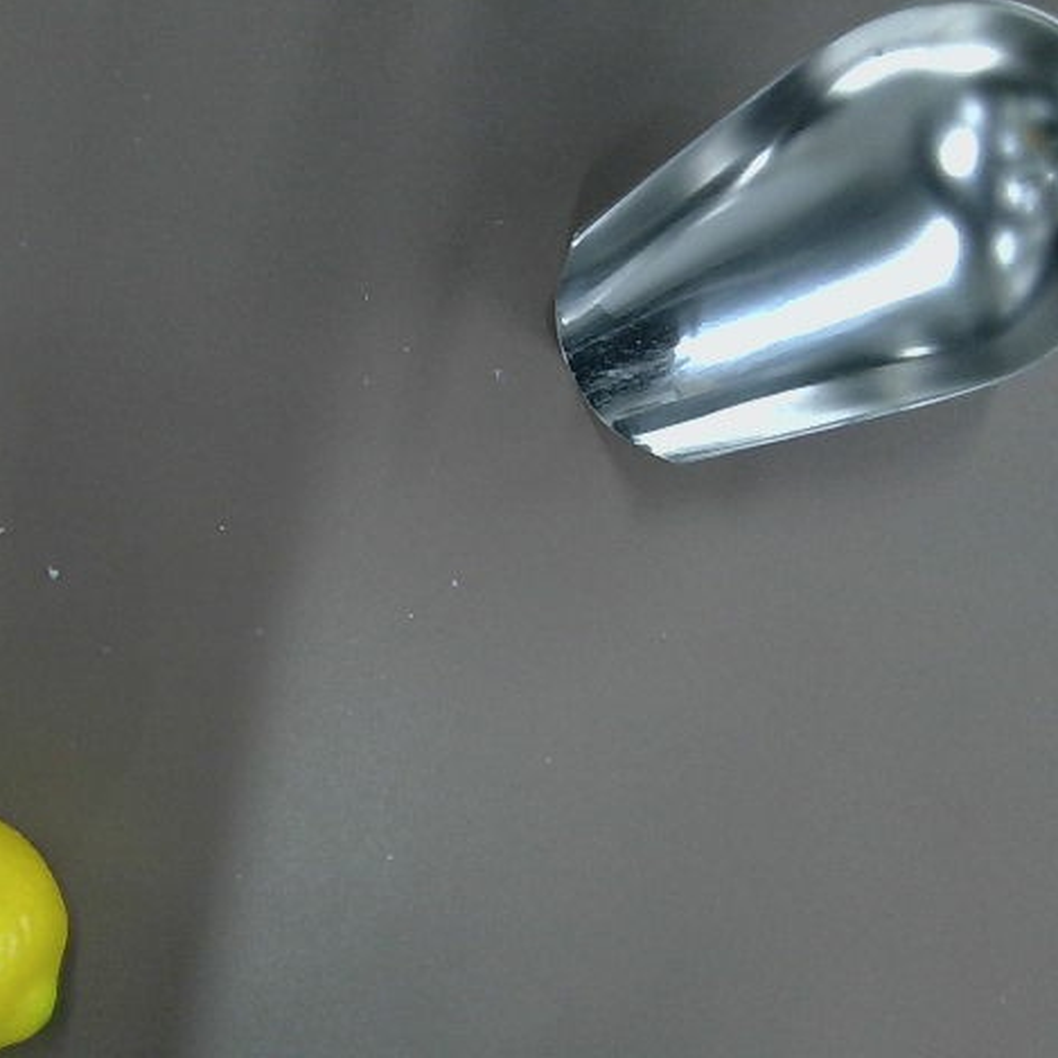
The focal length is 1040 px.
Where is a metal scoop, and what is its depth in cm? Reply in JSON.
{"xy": [907, 222], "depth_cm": 27.9}
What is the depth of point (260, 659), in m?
0.312
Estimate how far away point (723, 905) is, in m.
0.321
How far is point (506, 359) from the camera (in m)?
0.303
